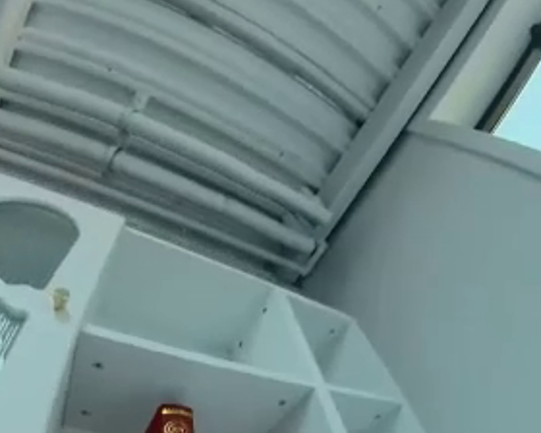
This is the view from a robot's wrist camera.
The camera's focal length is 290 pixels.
please estimate depth for the spot at pixel [213, 49]
In meters, please. A rough figure will do. Tell me briefly.
Answer:
1.4m from the camera.
Depth-wise, the spot at pixel [456, 130] or the spot at pixel [250, 319]: which comes first? Answer in a sentence.
Answer:
The spot at pixel [250, 319] is closer to the camera.
how far away is the spot at pixel [464, 89] from the camera in this shot
In meters, please. A rough figure will do. Tell me briefly.
Answer:
Roughly 1.4m.
